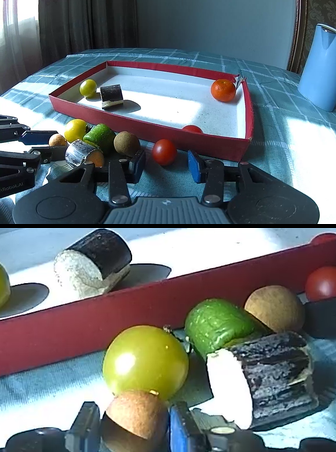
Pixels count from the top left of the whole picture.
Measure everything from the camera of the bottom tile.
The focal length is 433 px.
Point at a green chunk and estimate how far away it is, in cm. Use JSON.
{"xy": [219, 323], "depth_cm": 18.0}
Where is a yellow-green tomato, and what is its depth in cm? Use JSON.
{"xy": [145, 360], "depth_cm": 16.9}
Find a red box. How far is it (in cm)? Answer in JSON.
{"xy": [10, 354], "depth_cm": 19.7}
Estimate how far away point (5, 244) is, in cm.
32.7
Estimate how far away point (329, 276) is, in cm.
20.7
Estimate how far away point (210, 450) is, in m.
0.105
